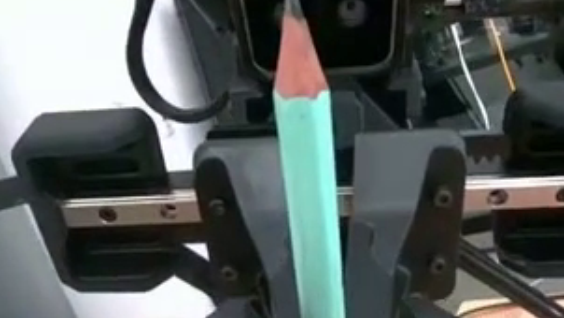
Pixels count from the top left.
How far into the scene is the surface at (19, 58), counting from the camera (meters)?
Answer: 3.417 meters
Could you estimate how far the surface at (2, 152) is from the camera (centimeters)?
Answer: 368.2 centimeters
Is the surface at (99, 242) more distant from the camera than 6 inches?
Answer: Yes
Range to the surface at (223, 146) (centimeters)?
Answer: 16.0 centimeters
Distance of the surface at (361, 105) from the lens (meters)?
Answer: 0.182 meters
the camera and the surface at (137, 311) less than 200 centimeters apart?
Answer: No
